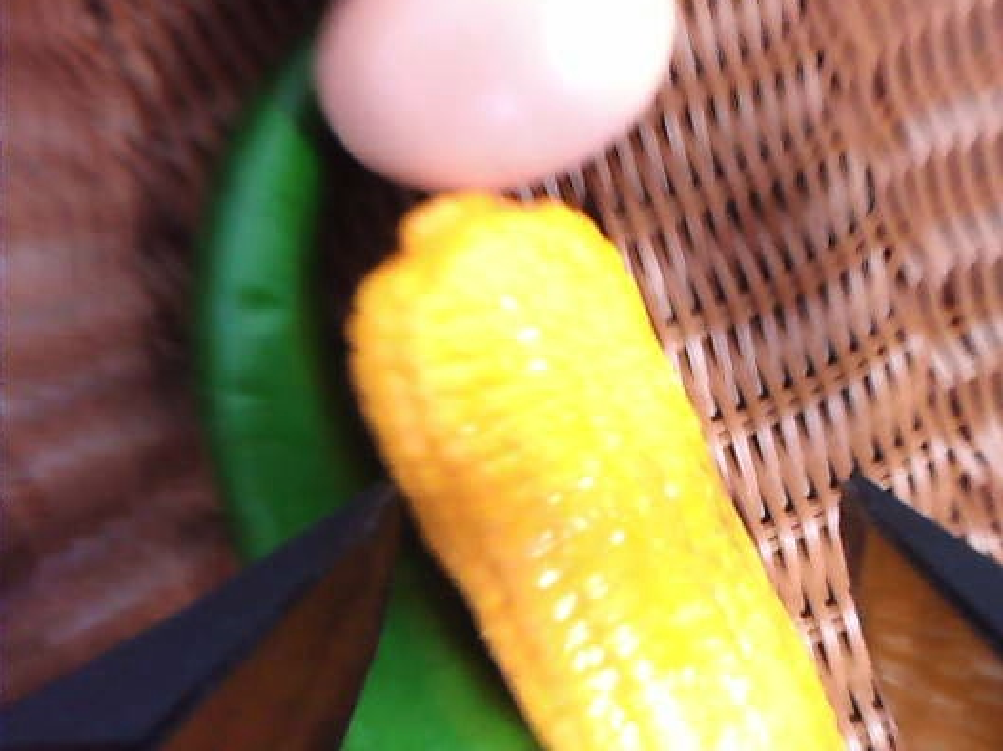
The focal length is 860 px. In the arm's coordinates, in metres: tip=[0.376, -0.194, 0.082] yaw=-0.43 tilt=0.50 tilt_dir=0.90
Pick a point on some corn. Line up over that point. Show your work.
Corn: pixel (538, 431)
Going straight down, the gripper lands at: (624, 498)
Offset right in the image ≈ -0.012 m
Offset up in the image ≈ 0.010 m
Image right, in the arm's axes = (cos(yaw), sin(yaw)) = (cos(-0.43), sin(-0.43)) = (0.909, -0.417)
Image up, in the arm's axes = (-sin(yaw), cos(yaw)) = (0.417, 0.909)
Move = offset right × image right + offset up × image up = -0.012 × (0.909, -0.417) + 0.010 × (0.417, 0.909) = (-0.007, 0.014) m
Target = tip + move = (0.376, -0.194) + (-0.007, 0.014) = (0.369, -0.180) m
Distance to move = √((-0.007)² + 0.014²) = 0.016 m
Already lined up (within 0.02 m)? 0.016 < 0.02, so yes
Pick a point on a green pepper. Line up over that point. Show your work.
Green pepper: pixel (288, 450)
Going straight down, the gripper lands at: (624, 498)
Offset right in the image ≈ -0.052 m
Offset up in the image ≈ 0.007 m
Image right, in the arm's axes = (cos(yaw), sin(yaw)) = (cos(-0.43), sin(-0.43)) = (0.909, -0.417)
Image up, in the arm's axes = (-sin(yaw), cos(yaw)) = (0.417, 0.909)
Move = offset right × image right + offset up × image up = -0.052 × (0.909, -0.417) + 0.007 × (0.417, 0.909) = (-0.044, 0.028) m
Target = tip + move = (0.376, -0.194) + (-0.044, 0.028) = (0.332, -0.166) m
Distance to move = √((-0.044)² + 0.028²) = 0.052 m
Already lined up (within 0.02 m)? 0.052 ≥ 0.02, so no
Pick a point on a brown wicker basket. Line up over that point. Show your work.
Brown wicker basket: pixel (910, 199)
Going straight down, the gripper lands at: (624, 498)
Offset right in the image ≈ 0.068 m
Offset up in the image ≈ 0.056 m
Image right, in the arm's axes = (cos(yaw), sin(yaw)) = (cos(-0.43), sin(-0.43)) = (0.909, -0.417)
Image up, in the arm's axes = (-sin(yaw), cos(yaw)) = (0.417, 0.909)
Move = offset right × image right + offset up × image up = 0.068 × (0.909, -0.417) + 0.056 × (0.417, 0.909) = (0.085, 0.023) m
Target = tip + move = (0.376, -0.194) + (0.085, 0.023) = (0.461, -0.171) m
Distance to move = √(0.085² + 0.023²) = 0.088 m
Already lined up (within 0.02 m)? 0.088 ≥ 0.02, so no
